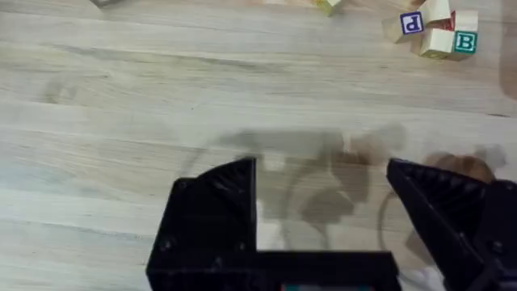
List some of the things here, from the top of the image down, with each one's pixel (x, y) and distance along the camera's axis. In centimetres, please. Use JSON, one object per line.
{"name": "wooden letter block", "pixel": [405, 27], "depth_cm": 40.3}
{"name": "wooden letter block", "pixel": [437, 43], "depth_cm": 40.1}
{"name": "wooden letter block", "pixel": [464, 44], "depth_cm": 39.9}

